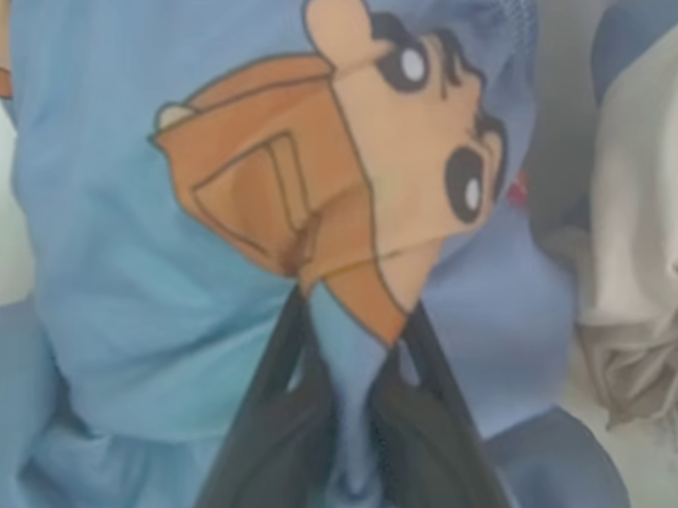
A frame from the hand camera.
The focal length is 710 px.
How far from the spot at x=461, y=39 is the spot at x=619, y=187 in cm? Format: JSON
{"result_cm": 4.6}
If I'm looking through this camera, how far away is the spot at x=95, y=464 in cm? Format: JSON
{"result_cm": 12.4}
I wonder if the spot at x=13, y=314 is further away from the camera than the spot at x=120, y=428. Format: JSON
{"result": true}
